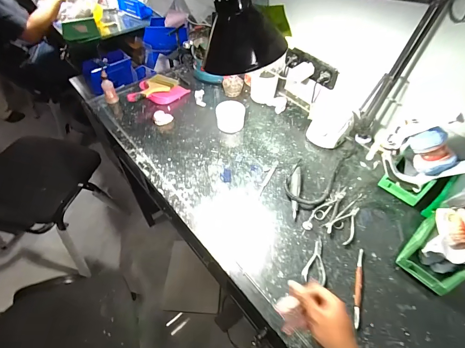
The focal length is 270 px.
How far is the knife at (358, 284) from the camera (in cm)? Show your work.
Opposite edges: (361, 248), (355, 329)
Real size across the view ≈ 17.7 cm
Size in pixels = √((361 − 355)² + (329 − 248)²) = 81 px
Distance = focal length × real size ÷ size in pixels = 270 × 17.7 ÷ 81 = 59.0 cm
